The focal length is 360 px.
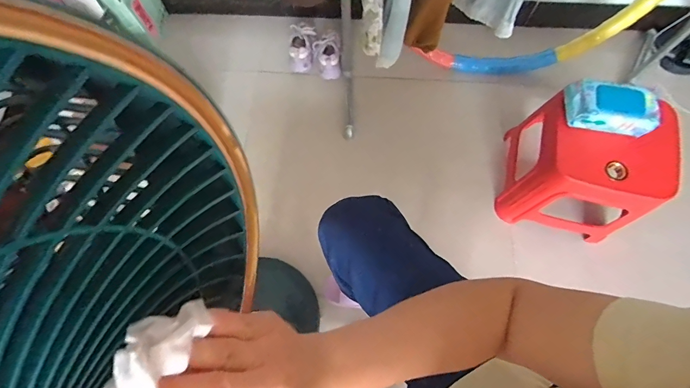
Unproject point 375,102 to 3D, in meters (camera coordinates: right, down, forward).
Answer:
(0.111, -0.335, 1.324)

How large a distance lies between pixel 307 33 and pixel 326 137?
1.359 ft

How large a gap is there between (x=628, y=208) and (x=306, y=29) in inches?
39.21

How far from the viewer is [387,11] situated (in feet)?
2.248

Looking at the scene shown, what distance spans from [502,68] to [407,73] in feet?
0.984

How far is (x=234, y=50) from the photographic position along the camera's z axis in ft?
4.168

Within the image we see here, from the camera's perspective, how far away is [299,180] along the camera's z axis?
1.515 meters

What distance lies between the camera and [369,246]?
62.4cm

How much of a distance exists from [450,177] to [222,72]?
35.98 inches

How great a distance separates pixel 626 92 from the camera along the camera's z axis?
0.763m

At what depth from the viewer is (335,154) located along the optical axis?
1484mm

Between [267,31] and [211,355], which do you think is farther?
[267,31]

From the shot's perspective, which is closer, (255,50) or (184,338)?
(184,338)

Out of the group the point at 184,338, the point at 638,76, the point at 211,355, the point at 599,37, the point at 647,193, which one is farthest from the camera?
the point at 638,76

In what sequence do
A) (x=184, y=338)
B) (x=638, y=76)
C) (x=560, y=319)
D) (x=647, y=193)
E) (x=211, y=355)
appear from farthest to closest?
(x=638, y=76) > (x=647, y=193) > (x=560, y=319) > (x=211, y=355) > (x=184, y=338)

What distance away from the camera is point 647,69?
1162mm

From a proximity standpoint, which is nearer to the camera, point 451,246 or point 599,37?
point 599,37

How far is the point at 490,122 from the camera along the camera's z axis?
3.888 ft

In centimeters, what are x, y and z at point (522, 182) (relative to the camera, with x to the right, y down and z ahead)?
(45.4, -2.8, 92.0)

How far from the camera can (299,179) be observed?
1.514m

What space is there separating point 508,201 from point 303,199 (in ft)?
2.795

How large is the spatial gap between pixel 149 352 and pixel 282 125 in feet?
4.425

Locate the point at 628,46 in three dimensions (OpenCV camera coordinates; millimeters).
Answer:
(1013, -527, 1288)
